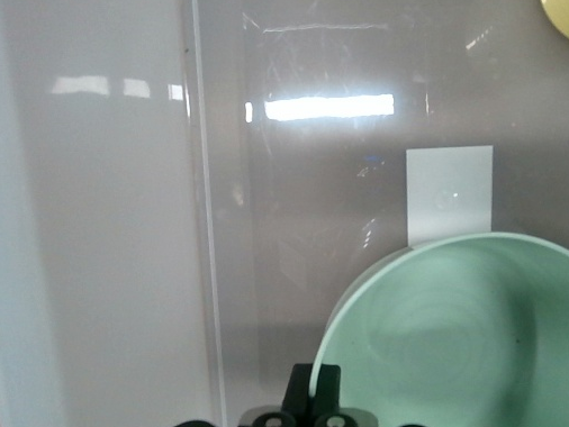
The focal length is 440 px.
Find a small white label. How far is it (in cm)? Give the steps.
Location: (448, 178)
Edges: (449, 148), (450, 236)
Size in the image = √((450 − 449)² + (236 − 148)²) = 88 px
Actual size ≈ 3.7 cm
Depth = focal length × actual size / size in the image = 440 × 3.7 / 88 = 18.5 cm
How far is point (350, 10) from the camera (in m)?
0.17
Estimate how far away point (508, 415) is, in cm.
19.0
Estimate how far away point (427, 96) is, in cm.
17.6
